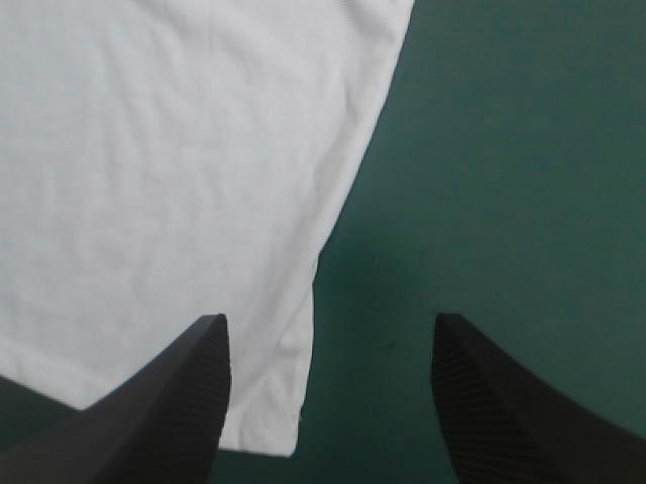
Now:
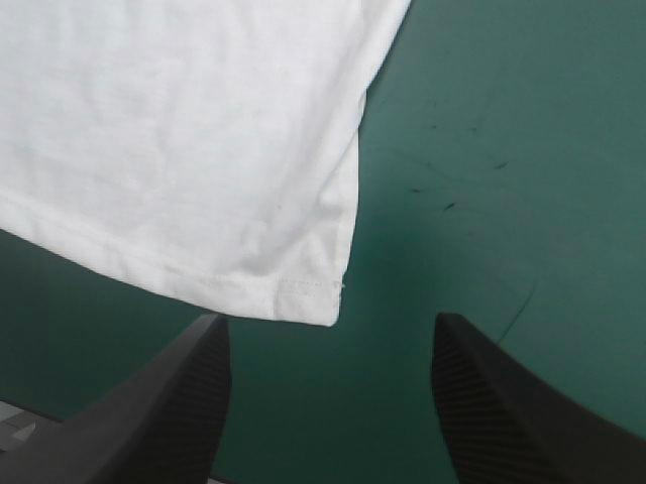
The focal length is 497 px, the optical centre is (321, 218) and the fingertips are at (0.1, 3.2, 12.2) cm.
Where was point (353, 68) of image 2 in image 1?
[307, 235]
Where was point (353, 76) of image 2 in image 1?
[307, 242]
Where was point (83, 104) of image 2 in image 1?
[66, 256]
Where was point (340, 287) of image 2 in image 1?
[298, 420]
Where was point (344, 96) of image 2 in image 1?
[300, 258]
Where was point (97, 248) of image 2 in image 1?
[77, 386]
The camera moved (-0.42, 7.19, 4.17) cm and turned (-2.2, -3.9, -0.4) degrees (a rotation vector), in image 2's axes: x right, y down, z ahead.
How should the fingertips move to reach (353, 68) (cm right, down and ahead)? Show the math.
In image 1: (307, 235)
Lens distortion: small
Corrected for the turn = (307, 235) rotated by (2.2, 3.9, 0.4) degrees = (341, 216)
Disparity in y = 216 − 68 = 148 px
Pixels from centre = 216 − 218 = -2 px
Depth = (focal length × move down − pixels from centre × move ahead) ÷ disparity = (497 × 7.19 − (-2) × 4.17) ÷ 148 = (3573.43 − (-8.34)) ÷ 148 = 3581.77 ÷ 148 = 24.2 cm
Right of the camera = (x − centre x) × depth ÷ focal length = (353 − 321) × 24.2 ÷ 497 = 1.6 cm
Down from the camera = (y − centre y) × depth ÷ focal length = (68 − 218) × 24.2 ÷ 497 = -7.3 cm
From the fingertips = (right, down, depth) − fingertips = (1.6, -7.3, 24.2) − (0.1, 3.2, 12.2) = (1.5, -10.5, 12.0) cm
Would closing now pinch that exact spot? no
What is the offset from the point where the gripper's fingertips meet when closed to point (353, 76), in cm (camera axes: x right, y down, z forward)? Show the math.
In image 1: (307, 242)
Lens distortion: small
Corrected for the turn = (307, 242) rotated by (2.2, 3.9, 0.4) degrees = (341, 223)
Disparity in y = 223 − 76 = 147 px
Pixels from centre = 223 − 218 = 5 px
Depth = (focal length × move down − pixels from centre × move ahead) ÷ disparity = (497 × 7.19 − 5 × 4.17) ÷ 147 = (3573.43 − 20.85) ÷ 147 = 3552.58 ÷ 147 = 24.2 cm
Right of the camera = (x − centre x) × depth ÷ focal length = (353 − 321) × 24.2 ÷ 497 = 1.6 cm
Down from the camera = (y − centre y) × depth ÷ focal length = (76 − 218) × 24.2 ÷ 497 = -6.9 cm
From the fingertips = (right, down, depth) − fingertips = (1.6, -6.9, 24.2) − (0.1, 3.2, 12.2) = (1.5, -10.1, 12.0) cm
Would closing now pinch that exact spot? no
